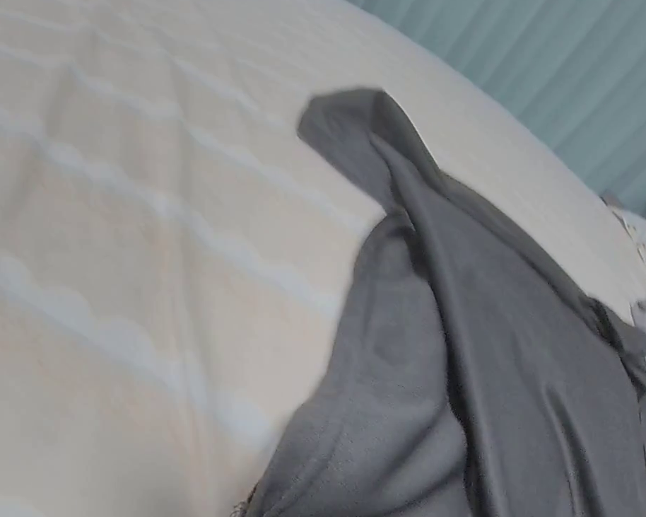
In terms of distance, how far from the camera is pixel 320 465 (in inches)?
4.61

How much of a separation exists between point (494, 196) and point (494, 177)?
0.07 metres

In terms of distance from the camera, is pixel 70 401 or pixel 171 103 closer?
pixel 70 401

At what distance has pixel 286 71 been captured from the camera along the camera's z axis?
368 mm

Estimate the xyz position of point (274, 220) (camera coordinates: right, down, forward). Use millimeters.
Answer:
(-26, -21, 206)

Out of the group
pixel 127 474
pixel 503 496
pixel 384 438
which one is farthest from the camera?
pixel 503 496

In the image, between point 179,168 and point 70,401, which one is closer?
point 70,401

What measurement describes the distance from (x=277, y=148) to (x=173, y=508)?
8.91 inches

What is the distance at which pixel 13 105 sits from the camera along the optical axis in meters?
0.17

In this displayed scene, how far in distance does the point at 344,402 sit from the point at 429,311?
0.10 meters

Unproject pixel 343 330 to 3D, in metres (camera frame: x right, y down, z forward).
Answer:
(0.011, 0.034, 0.177)

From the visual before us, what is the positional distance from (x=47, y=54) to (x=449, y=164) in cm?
39.2

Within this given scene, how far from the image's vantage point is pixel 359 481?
0.400 feet

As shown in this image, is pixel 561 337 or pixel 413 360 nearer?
pixel 413 360

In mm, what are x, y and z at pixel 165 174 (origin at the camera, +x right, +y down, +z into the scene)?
(-82, -48, 188)

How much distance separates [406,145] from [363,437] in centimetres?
26.6

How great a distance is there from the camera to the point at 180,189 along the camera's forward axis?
18.6 centimetres

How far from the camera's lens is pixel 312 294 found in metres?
0.18

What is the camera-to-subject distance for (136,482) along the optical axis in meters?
0.09

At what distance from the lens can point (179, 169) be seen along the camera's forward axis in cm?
19.5

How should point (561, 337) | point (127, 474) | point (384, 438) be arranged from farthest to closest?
1. point (561, 337)
2. point (384, 438)
3. point (127, 474)

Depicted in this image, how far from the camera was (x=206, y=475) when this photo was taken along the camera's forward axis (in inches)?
4.13
